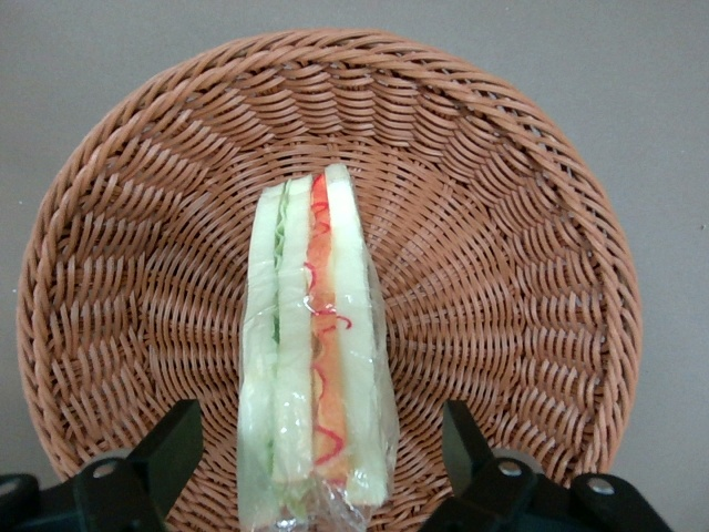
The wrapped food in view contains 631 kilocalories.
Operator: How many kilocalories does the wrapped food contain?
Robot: The wrapped food contains 631 kilocalories.
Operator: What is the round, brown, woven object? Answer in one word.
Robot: Basket
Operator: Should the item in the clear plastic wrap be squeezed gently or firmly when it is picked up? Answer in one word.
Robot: Gently
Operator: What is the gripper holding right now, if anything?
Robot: Nothing, it is open
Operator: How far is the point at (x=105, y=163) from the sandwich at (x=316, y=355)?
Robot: 133 millimeters.
